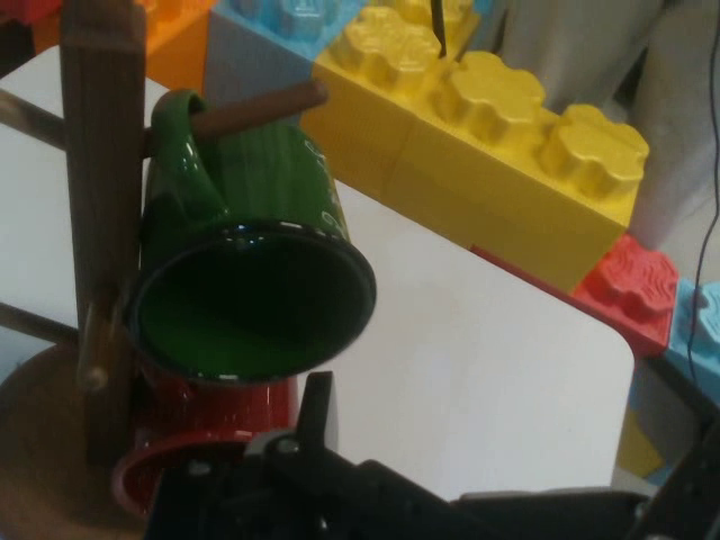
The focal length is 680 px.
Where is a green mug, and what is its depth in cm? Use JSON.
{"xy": [253, 291], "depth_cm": 30.6}
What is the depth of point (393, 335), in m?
0.535
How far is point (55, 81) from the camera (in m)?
0.601
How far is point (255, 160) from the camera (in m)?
0.249
